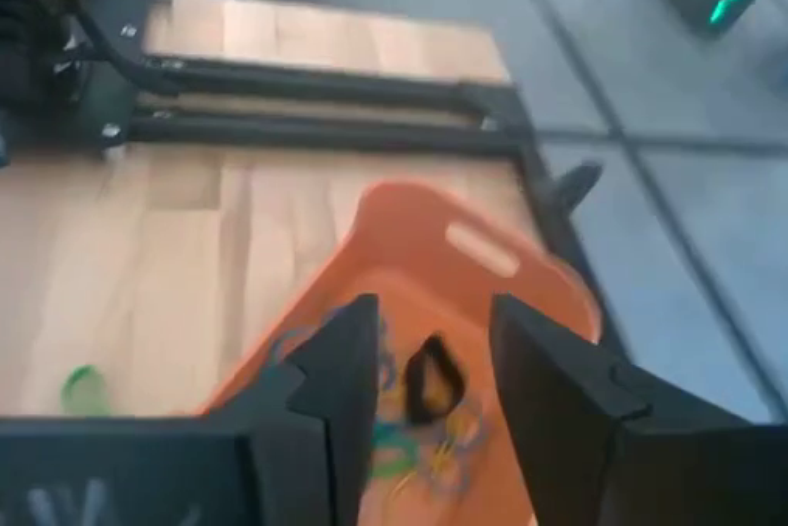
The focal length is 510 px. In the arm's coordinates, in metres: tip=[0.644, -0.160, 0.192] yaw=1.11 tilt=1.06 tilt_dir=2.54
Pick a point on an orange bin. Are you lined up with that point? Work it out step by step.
Orange bin: at (425, 255)
Going straight down, the gripper lands at: (312, 513)
Gap right in the image ≈ 0.054 m
Gap up in the image ≈ 0.141 m
Image right, in the arm's axes = (cos(yaw), sin(yaw)) = (cos(1.11), sin(1.11)) = (0.445, 0.896)
Image up, in the arm's axes = (-sin(yaw), cos(yaw)) = (-0.896, 0.445)
Move = gap right × image right + gap up × image up = 0.054 × (0.445, 0.896) + 0.141 × (-0.896, 0.445) = (-0.102, 0.111) m
Goal = tip + move = (0.644, -0.160) + (-0.102, 0.111) = (0.542, -0.049) m
Length of the move = √((-0.102)² + 0.111²) = 0.151 m
Lined up (within 0.02 m)? 0.151 ≥ 0.02, so no
